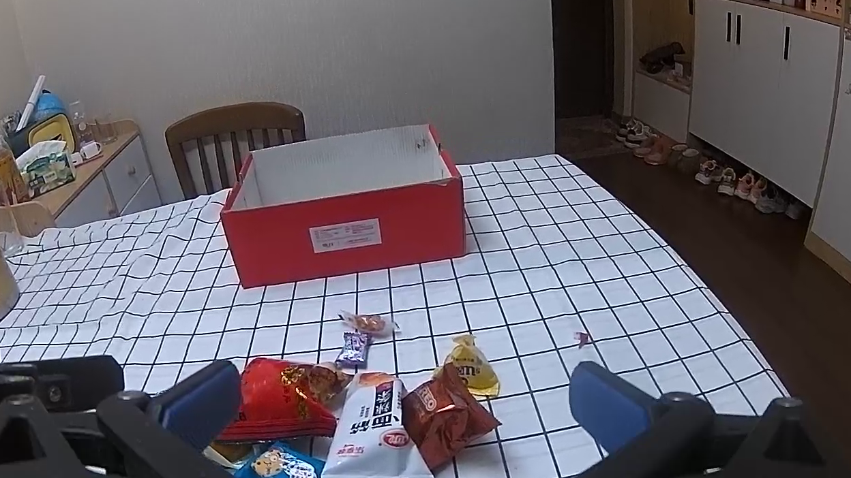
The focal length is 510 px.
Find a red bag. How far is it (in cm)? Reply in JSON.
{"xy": [283, 396], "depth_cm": 36.1}
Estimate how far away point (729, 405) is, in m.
0.36
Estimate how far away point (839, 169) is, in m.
1.44
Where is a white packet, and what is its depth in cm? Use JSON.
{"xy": [374, 449], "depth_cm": 30.8}
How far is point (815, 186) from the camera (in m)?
1.60
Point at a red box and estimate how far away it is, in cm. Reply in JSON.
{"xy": [378, 199], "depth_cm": 55.6}
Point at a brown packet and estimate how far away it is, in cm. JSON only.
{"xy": [442, 415], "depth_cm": 33.7}
